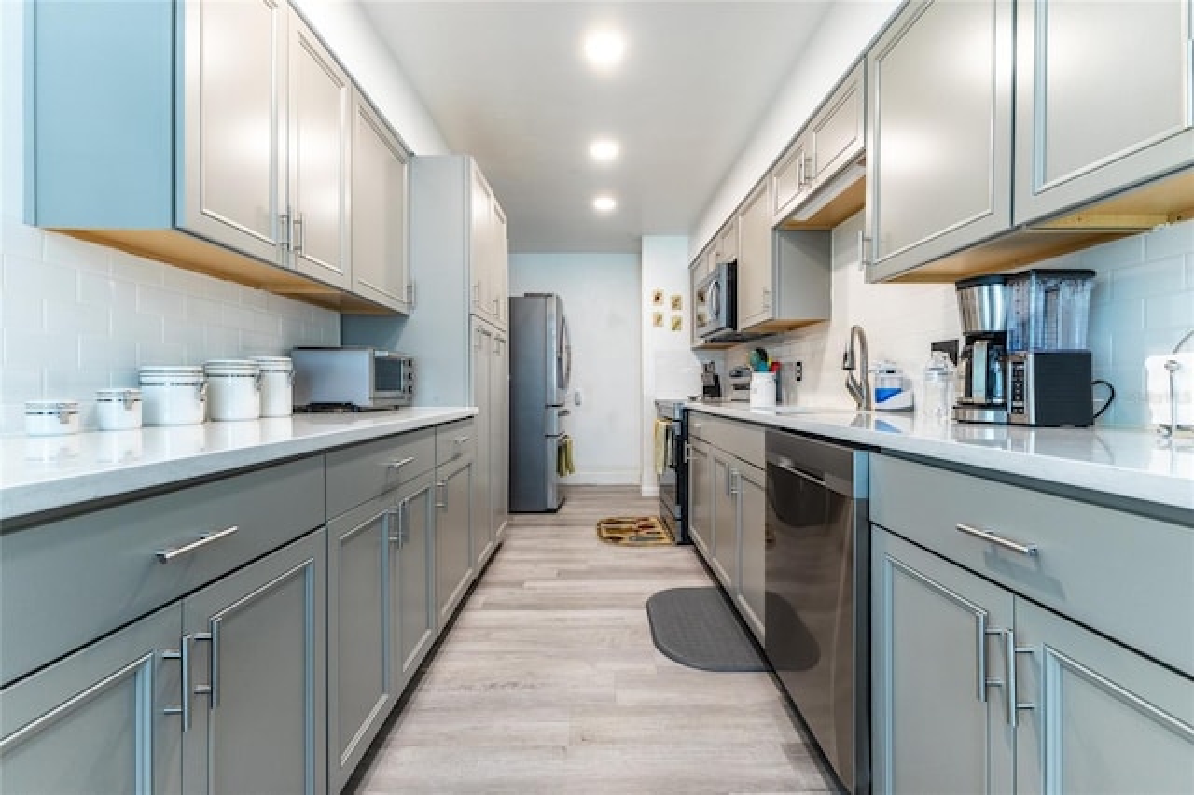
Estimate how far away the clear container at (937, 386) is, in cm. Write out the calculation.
Endpoints: (941, 352), (935, 419)
Physical size: about 21.6 cm
Size in the image = sqrt((941 - 935)^2 + (419 - 352)^2) = 67 px
Focal length: about 550 px
Distance from the camera = focal length * physical size / size in the image = 550 * 21.6 / 67 = 177.3 cm
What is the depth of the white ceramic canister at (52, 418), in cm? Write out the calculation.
Endpoints: (24, 418), (80, 416)
Physical size: about 11.3 cm
Size in the image = sqrt((80 - 24)^2 + (418 - 416)^2) = 56 px
Distance from the camera = focal length * physical size / size in the image = 550 * 11.3 / 56 = 111.0 cm
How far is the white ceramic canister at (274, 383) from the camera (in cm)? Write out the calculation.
Endpoints: (273, 356), (279, 418)
Physical size: about 20.7 cm
Size in the image = sqrt((279 - 273)^2 + (418 - 356)^2) = 62 px
Distance from the camera = focal length * physical size / size in the image = 550 * 20.7 / 62 = 183.6 cm
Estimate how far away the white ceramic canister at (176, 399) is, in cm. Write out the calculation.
Endpoints: (141, 396), (206, 396)
Physical size: about 16.6 cm
Size in the image = 206 - 141 = 65 px
Distance from the camera = focal length * physical size / size in the image = 550 * 16.6 / 65 = 140.5 cm
